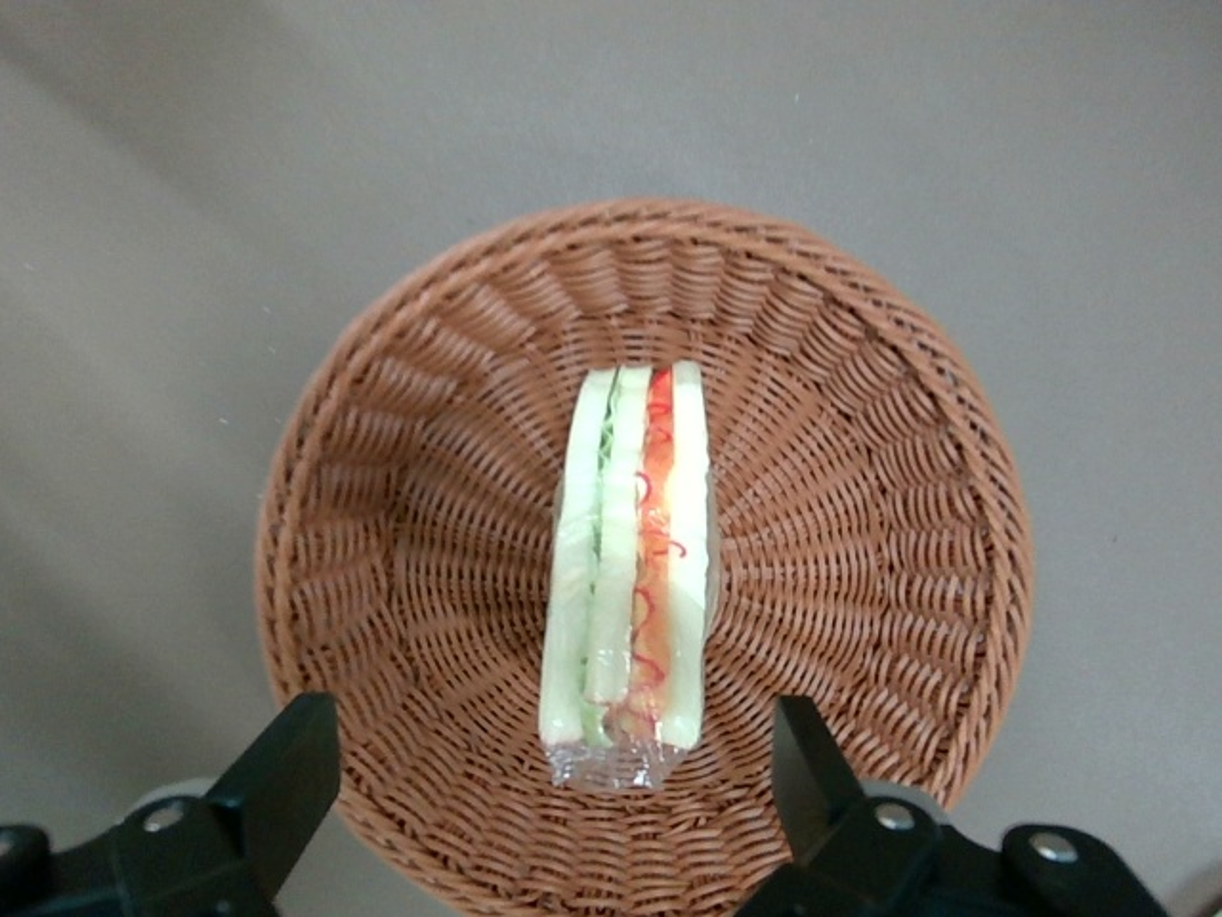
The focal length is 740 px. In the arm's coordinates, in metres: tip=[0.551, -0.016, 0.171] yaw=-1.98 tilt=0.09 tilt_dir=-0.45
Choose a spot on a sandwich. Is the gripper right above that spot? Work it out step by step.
Sandwich: pixel (627, 574)
Where the gripper would land: (573, 633)
Offset right in the image ≈ 0.016 m
Offset up in the image ≈ 0.015 m
Image right, in the arm's axes = (cos(yaw), sin(yaw)) = (cos(-1.98), sin(-1.98)) = (-0.398, -0.917)
Image up, in the arm's axes = (-sin(yaw), cos(yaw)) = (0.917, -0.398)
Move = offset right * image right + offset up * image up = 0.016 * (-0.398, -0.917) + 0.015 * (0.917, -0.398) = (0.007, -0.021) m
New position = tip + move = (0.551, -0.016) + (0.007, -0.021) = (0.558, -0.037) m
Distance to move = sqrt(0.007^2 + (-0.021)^2) = 0.022 m
Lined up (within 0.02 m)? 0.022 >= 0.02, so no
